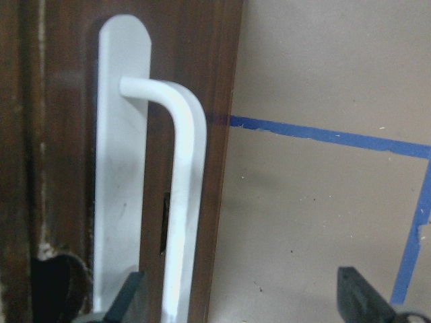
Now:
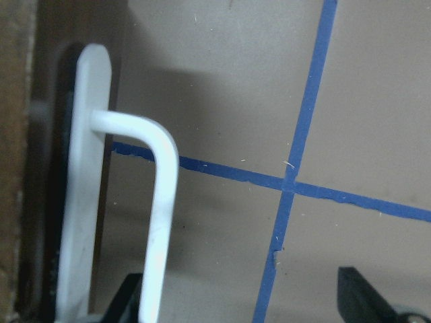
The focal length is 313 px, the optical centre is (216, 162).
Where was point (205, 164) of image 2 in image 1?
[337, 134]
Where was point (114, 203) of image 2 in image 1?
[242, 177]
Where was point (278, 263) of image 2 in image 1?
[423, 238]
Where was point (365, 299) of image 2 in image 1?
on the gripper
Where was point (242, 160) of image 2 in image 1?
[381, 128]
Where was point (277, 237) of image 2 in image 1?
[422, 210]
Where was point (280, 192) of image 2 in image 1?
[427, 160]
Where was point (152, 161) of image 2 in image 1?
[280, 134]
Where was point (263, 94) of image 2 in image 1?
[407, 54]
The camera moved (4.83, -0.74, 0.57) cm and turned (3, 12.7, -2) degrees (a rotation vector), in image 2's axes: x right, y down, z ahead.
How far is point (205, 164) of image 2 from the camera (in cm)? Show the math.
Same point in image 1: (337, 134)
Lens distortion: small
Corrected for the turn = (337, 134) rotated by (-3, -12.7, 2) degrees = (263, 154)
Parallax in x = 263 − 205 = 58 px
Pixels from centre = 263 − 216 = 47 px
Depth = (focal length × move right − pixels from centre × move ahead) ÷ parallax = (313 × 4.83 − 47 × 0.57) ÷ 58 = (1511.79 − 26.79) ÷ 58 = 1485 ÷ 58 = 25.6 cm
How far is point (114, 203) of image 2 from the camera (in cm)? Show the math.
Same point in image 1: (242, 177)
Lens distortion: small
Corrected for the turn = (242, 177) rotated by (-3, -12.7, 2) degrees = (171, 193)
Parallax in x = 171 − 114 = 57 px
Pixels from centre = 171 − 216 = -45 px
Depth = (focal length × move right − pixels from centre × move ahead) ÷ parallax = (313 × 4.83 − (-45) × 0.57) ÷ 57 = (1511.79 − (-25.65)) ÷ 57 = 1537.44 ÷ 57 = 27.0 cm
